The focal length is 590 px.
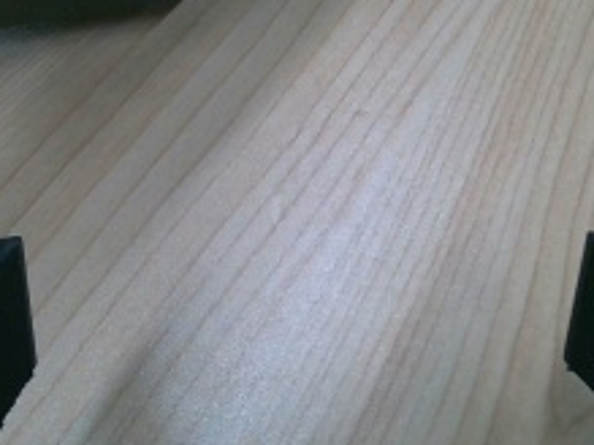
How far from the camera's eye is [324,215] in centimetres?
10.2

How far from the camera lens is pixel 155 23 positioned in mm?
129

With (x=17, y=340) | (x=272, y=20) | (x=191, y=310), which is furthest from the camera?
(x=272, y=20)

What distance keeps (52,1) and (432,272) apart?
0.291 ft

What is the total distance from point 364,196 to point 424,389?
34mm

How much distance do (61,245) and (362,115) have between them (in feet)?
0.198

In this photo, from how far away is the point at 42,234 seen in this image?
10.2cm

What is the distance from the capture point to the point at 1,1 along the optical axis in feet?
0.361

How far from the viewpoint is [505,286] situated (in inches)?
3.79

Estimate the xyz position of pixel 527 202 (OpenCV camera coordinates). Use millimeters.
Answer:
(38, -3, 104)

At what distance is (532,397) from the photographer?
0.088 m

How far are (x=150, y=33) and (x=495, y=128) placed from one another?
2.91 inches

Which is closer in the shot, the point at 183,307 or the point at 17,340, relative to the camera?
the point at 17,340

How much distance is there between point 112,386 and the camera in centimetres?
8.8

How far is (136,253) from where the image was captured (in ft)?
0.326

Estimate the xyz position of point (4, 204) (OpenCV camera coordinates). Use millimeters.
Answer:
(-55, -3, 105)

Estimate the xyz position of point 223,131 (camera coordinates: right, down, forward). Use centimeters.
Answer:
(-1.4, -1.7, 11.2)

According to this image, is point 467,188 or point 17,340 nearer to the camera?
point 17,340

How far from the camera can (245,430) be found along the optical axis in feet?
0.279

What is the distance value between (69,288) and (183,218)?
0.90 inches

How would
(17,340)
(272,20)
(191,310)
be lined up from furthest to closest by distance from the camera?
(272,20) → (191,310) → (17,340)

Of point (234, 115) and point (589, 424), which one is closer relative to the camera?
point (589, 424)

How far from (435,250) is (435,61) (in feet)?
0.138
